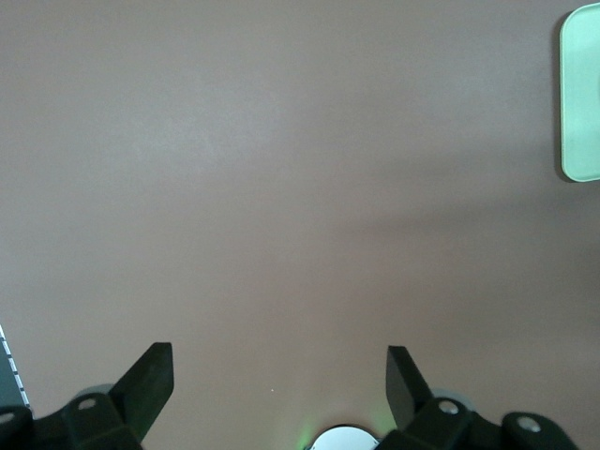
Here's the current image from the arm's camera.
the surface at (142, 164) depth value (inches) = 25.0
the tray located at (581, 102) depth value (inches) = 22.7
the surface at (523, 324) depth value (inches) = 26.2
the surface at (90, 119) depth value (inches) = 24.5
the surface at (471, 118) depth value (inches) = 23.3
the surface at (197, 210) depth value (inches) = 25.5
